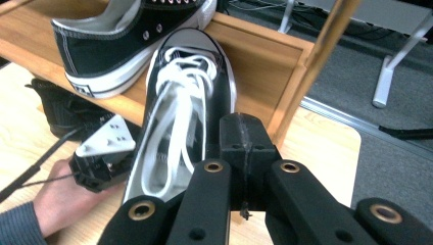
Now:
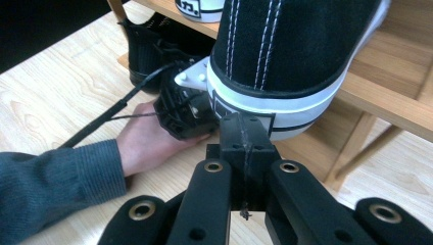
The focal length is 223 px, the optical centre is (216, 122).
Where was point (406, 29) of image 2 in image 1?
[257, 91]
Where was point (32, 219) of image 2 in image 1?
out of view
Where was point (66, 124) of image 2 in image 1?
out of view
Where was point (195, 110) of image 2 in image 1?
[109, 164]
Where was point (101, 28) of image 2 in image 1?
[14, 74]
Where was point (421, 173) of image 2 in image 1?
hidden
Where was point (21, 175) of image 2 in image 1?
out of view
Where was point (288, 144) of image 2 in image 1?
hidden
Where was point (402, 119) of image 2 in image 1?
hidden
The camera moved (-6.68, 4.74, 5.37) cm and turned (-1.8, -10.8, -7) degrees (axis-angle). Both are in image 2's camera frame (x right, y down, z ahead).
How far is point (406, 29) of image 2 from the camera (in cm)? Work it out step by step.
Match in image 1: (257, 91)
Lens distortion: small
With the camera's turn undone = (257, 91) rotated by (1.8, 10.8, 7) degrees = (307, 90)
Parallax in x = 307 − 406 = -99 px
Pixels from centre = 307 − 216 = 91 px
Depth = (focal length × move right − pixels from centre × move ahead) / parallax = (223 × (-6.68) − 91 × 5.37) / (-99) = (-1489.64 − 488.67) / (-99) = -1978.31 / (-99) = 20.0 cm
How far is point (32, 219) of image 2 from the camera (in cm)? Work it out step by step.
Match in image 1: out of view, so can't triangulate
Depth ≈ 23.3 cm
